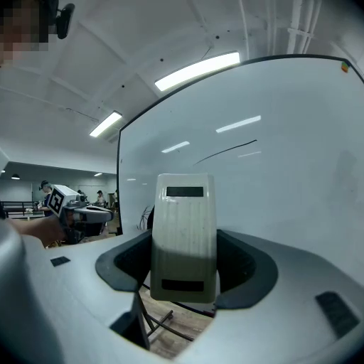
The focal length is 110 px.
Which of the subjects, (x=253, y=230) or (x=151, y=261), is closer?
(x=151, y=261)

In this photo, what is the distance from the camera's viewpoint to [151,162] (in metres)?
0.410

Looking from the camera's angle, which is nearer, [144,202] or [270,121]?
[270,121]

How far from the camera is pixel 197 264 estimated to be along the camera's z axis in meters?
0.069

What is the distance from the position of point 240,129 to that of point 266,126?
7.0 cm

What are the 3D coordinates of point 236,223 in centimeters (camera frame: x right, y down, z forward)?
(13.9, 10.6, 24.5)

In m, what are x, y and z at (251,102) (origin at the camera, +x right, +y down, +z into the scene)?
(0.196, -0.223, 0.230)

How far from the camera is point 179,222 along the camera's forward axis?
0.082 metres

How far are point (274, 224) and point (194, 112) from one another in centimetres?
39.9

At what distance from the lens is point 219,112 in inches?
10.95

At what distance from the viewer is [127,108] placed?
2.451 metres

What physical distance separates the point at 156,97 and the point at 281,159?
315.9cm

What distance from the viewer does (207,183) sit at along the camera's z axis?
3.59 inches

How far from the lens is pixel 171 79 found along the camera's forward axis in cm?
126.8

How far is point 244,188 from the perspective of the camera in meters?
0.242

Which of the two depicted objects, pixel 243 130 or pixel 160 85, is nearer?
pixel 243 130

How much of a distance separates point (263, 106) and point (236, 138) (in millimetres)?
123
